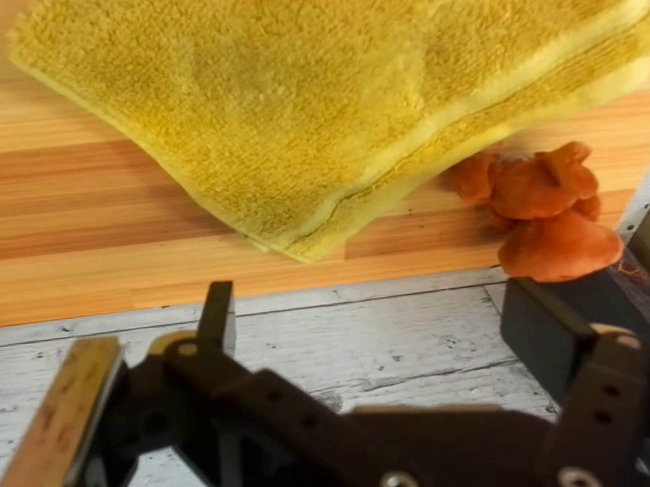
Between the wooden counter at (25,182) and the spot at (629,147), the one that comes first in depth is the wooden counter at (25,182).
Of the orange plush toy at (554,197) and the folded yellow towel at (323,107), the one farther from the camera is the orange plush toy.
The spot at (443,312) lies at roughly 27.9 centimetres from the camera.
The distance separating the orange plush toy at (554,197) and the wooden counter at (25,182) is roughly 23.2 centimetres.
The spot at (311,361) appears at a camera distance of 25.4 centimetres.
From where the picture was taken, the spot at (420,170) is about 23.1 centimetres away.
